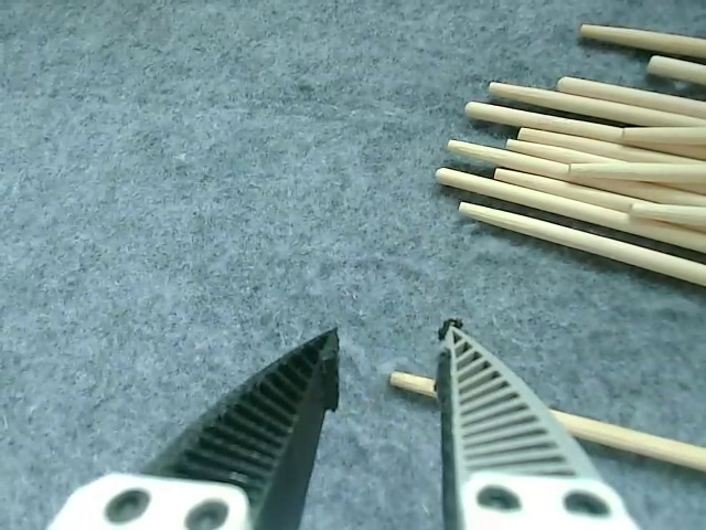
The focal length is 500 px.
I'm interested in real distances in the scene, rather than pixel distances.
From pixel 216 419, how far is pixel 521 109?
0.148 meters

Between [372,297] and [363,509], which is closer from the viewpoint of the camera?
[363,509]

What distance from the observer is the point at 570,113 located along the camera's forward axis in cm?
17.4

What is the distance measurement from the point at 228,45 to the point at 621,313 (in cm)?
19.6

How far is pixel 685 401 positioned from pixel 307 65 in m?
0.182

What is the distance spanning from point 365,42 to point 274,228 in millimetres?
89

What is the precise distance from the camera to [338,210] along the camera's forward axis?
0.186 m

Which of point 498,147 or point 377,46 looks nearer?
point 498,147

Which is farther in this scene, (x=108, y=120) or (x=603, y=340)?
(x=108, y=120)

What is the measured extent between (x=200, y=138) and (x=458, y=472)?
0.588ft

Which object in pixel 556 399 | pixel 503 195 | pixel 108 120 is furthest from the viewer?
pixel 108 120

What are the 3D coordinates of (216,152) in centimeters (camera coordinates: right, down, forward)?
(-5.7, -4.7, 21.0)

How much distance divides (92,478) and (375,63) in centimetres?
18.9

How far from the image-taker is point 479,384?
0.111 metres

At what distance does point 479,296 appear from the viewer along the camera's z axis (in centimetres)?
16.1

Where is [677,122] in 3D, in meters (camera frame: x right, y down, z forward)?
(0.103, -0.045, 0.158)

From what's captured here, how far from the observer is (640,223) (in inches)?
5.95

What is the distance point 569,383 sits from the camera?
0.481ft

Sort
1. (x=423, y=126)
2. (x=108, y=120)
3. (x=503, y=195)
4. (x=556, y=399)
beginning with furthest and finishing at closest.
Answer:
(x=108, y=120) → (x=423, y=126) → (x=503, y=195) → (x=556, y=399)

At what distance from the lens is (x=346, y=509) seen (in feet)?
0.493

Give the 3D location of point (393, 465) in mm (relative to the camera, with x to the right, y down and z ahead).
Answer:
(12, 61, 151)

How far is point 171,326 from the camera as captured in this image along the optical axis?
0.188 m

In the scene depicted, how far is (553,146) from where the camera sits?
166mm
